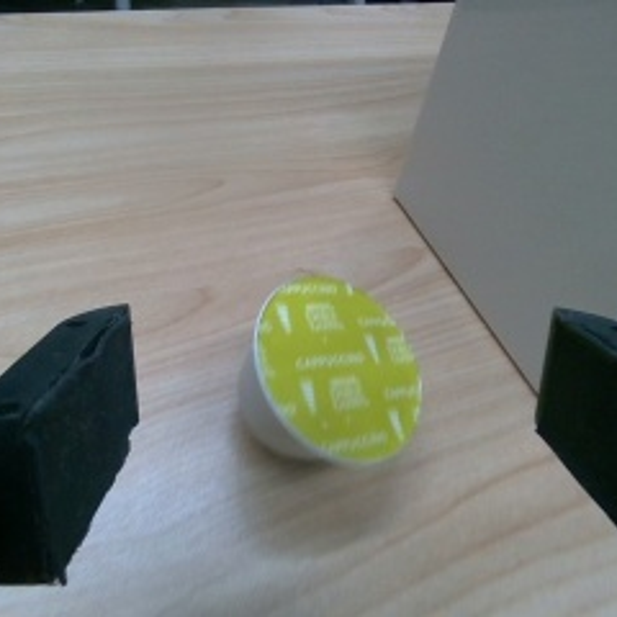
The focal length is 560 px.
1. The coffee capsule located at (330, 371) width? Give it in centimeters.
5.0 cm or so.
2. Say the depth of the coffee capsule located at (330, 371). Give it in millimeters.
Close to 150 mm.
